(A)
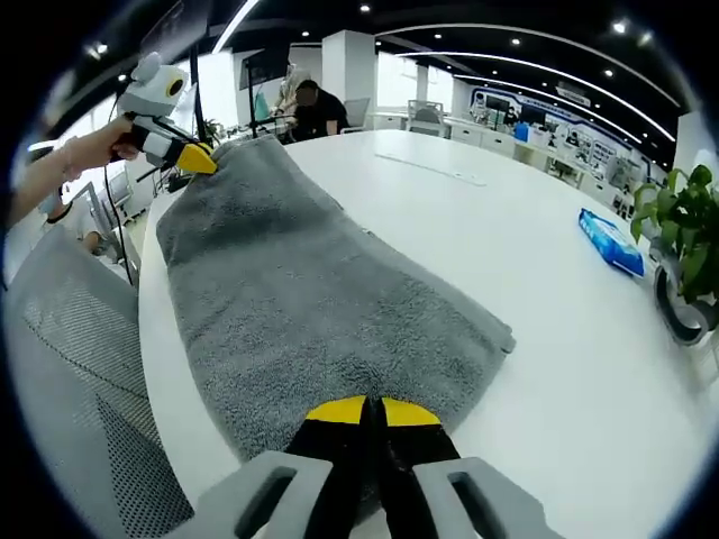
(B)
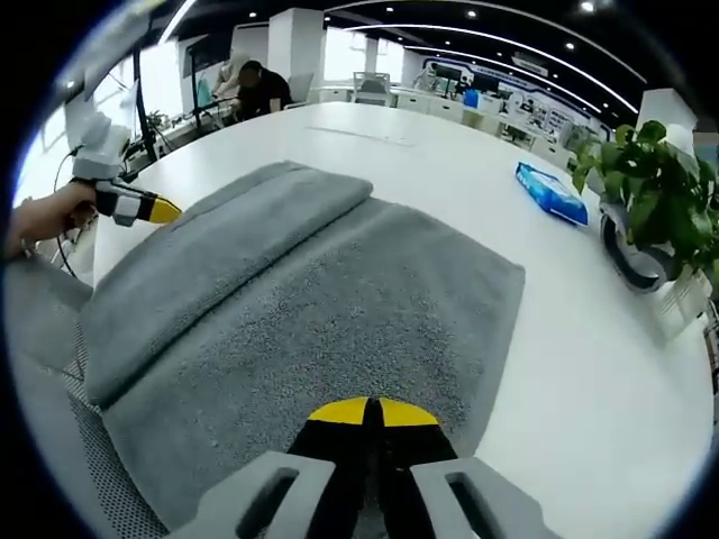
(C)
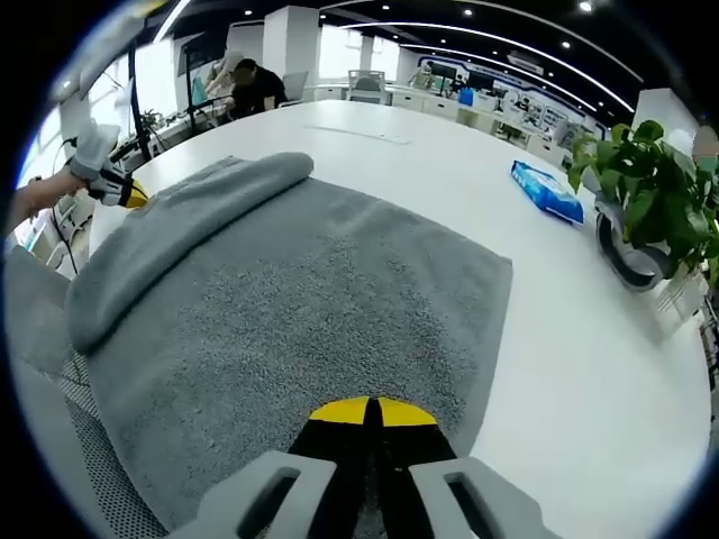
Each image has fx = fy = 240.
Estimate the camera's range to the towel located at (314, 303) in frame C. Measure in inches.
Roughly 6.1 inches
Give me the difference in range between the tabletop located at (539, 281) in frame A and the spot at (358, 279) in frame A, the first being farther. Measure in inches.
Roughly 1.2 inches
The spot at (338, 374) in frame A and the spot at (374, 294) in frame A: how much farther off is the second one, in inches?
Roughly 1.6 inches
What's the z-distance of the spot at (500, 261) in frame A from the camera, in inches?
Roughly 8.9 inches
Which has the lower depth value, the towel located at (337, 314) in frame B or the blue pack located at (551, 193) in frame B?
The towel
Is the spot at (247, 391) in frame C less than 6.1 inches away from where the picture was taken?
Yes
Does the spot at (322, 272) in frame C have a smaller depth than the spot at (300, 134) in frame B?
Yes
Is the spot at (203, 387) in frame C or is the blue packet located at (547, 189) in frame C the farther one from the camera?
The blue packet located at (547, 189) in frame C
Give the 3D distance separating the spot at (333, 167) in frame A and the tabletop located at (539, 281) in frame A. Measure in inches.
Roughly 17.5 inches
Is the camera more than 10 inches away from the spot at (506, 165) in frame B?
Yes
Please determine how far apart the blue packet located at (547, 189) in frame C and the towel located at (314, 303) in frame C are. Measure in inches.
Roughly 15.9 inches
